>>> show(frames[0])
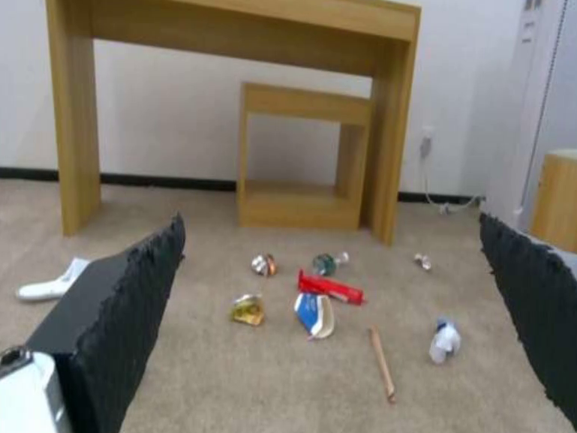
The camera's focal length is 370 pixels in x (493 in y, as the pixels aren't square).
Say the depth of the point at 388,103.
1.60 m
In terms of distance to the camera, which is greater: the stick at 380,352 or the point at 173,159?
the point at 173,159
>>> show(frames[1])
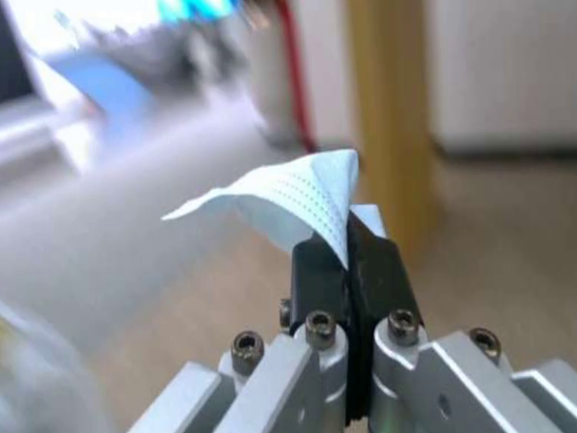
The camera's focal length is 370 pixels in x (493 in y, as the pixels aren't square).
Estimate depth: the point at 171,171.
2.20 m
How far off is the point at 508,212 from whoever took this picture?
0.88 m
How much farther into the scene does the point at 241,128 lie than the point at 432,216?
1.83 m
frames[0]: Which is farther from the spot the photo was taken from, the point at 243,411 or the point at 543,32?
the point at 543,32
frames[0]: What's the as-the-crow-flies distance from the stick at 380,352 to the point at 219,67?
1.46 m
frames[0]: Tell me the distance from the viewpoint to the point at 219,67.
1.93 m
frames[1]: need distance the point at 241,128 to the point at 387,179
2.17 m
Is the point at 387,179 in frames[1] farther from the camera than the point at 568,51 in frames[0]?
no
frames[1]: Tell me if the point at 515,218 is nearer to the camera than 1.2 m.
yes
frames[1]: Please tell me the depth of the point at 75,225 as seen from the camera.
1.87 m
